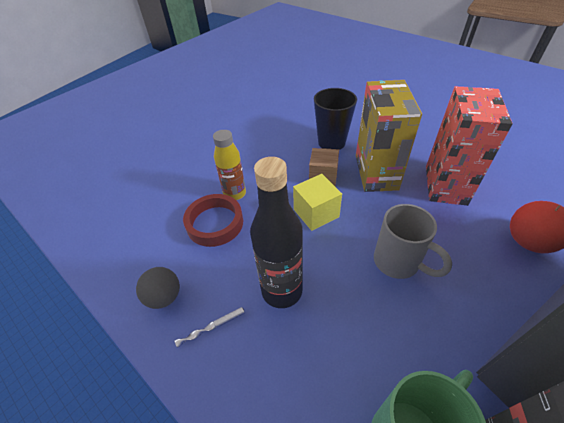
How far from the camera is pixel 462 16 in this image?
2.188 meters

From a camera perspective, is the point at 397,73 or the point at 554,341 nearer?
the point at 554,341

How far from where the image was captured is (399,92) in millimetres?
528

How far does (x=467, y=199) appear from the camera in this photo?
0.561 meters

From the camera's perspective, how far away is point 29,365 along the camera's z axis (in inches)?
42.82

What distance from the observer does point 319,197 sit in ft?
1.717

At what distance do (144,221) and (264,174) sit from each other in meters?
0.360

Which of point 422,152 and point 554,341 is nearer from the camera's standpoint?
point 554,341

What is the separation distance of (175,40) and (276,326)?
8.677 feet

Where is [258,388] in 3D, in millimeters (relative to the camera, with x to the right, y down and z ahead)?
(-28, 210, 398)

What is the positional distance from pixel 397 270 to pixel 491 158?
0.718 feet

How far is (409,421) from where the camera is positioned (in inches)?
14.38

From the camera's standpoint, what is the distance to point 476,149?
1.607 feet

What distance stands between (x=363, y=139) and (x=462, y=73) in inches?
19.24

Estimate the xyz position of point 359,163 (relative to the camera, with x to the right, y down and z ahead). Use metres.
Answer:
(0.148, -0.091, 0.640)

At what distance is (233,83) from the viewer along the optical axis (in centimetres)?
89.7

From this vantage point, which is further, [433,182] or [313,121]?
[313,121]
